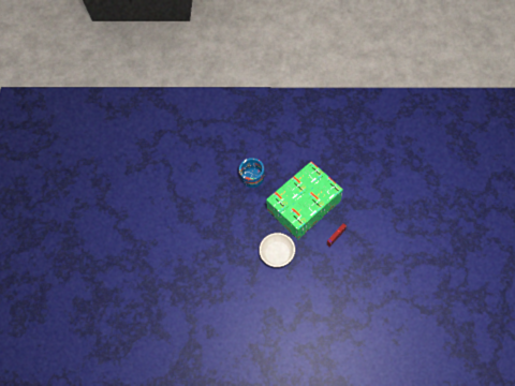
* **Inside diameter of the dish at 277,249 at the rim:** 7 cm
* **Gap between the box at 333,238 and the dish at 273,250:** 7 cm
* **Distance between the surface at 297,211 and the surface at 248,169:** 18 cm
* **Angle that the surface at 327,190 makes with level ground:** 0°
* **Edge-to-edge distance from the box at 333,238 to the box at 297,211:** 5 cm
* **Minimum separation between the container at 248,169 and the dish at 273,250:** 13 cm
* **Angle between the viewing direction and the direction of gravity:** 27°
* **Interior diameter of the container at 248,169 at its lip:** 5 cm
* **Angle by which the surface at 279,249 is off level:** 1°
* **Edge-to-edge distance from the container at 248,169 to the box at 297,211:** 6 cm
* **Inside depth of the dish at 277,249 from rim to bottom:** 2 cm
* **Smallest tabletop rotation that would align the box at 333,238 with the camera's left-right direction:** 47°
